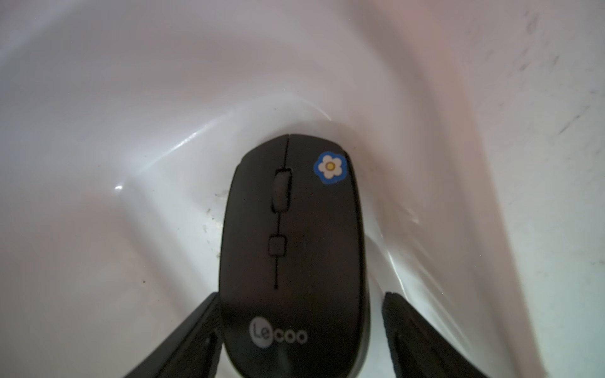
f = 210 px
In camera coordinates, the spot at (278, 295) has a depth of 69 mm.
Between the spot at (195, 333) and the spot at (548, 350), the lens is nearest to the spot at (195, 333).
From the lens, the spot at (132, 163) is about 107 mm away.
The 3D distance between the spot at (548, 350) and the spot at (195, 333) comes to 194 mm.
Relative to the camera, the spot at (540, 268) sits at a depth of 113 mm.
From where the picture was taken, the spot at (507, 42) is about 90 mm away.
